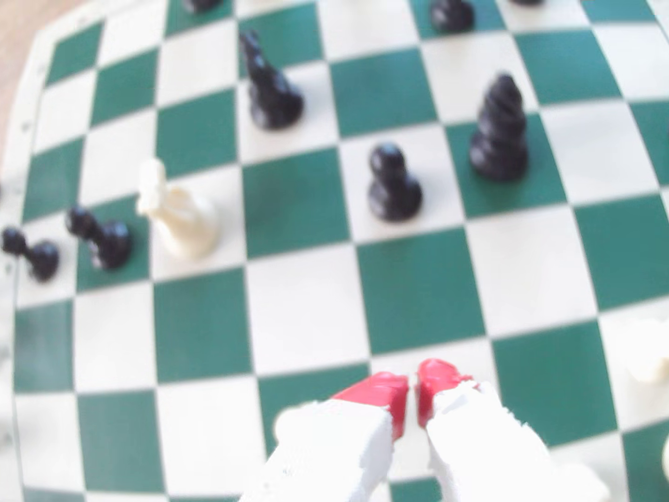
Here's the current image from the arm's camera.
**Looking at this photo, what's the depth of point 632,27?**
Maybe 19.7 cm.

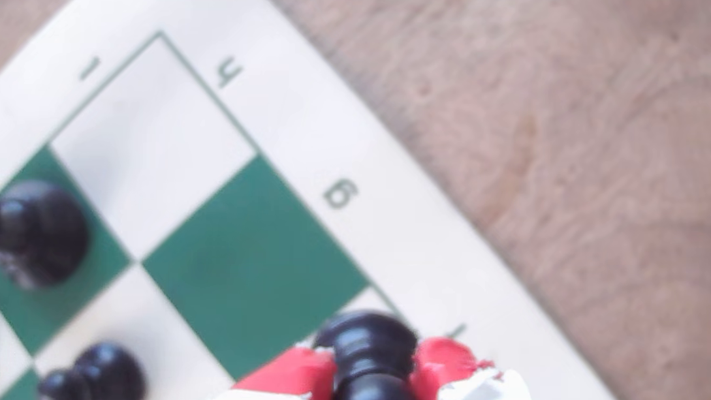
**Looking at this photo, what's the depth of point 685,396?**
Maybe 15.9 cm.

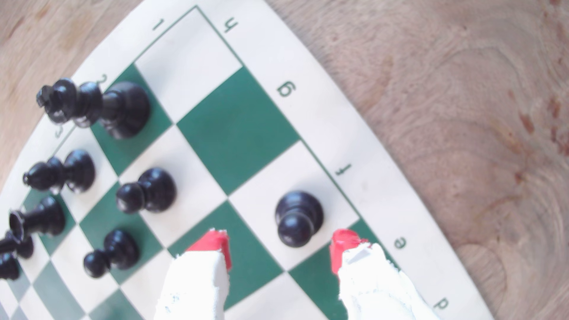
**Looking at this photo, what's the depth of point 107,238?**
Maybe 14.0 cm.

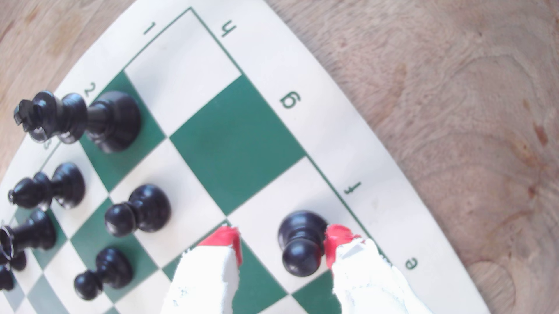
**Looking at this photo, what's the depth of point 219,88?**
Maybe 12.5 cm.

